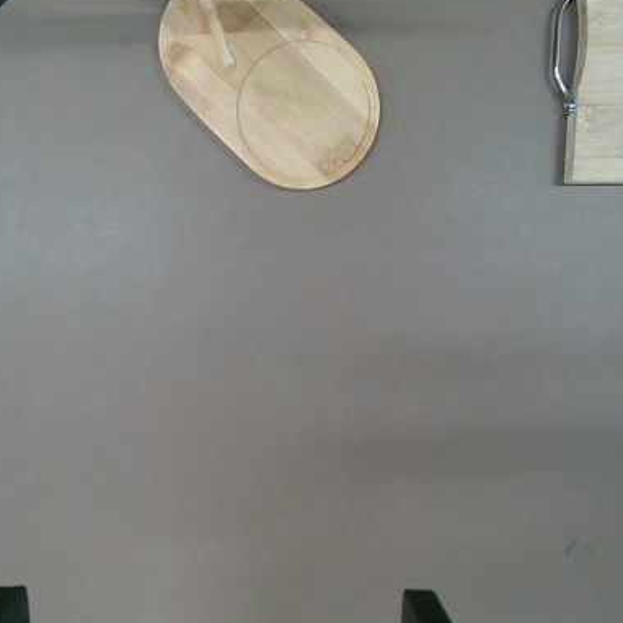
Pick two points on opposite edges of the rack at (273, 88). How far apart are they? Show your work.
Physical size ≈ 13.8 cm
Opposite edges: (212, 132), (324, 20)
Apparent size = √((324 − 212)² + (132 − 20)²) = 158 px
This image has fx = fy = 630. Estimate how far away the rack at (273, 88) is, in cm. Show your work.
Distance from the camera = focal length × physical size ÷ apparent size = 630 × 13.8 ÷ 158 = 55.0 cm
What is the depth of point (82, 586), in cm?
65.4
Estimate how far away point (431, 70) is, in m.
0.571
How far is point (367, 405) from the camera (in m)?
0.622
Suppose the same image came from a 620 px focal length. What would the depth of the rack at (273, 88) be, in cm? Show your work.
Distance from the camera = focal length × physical size ÷ apparent size = 620 × 13.8 ÷ 158 = 54.2 cm
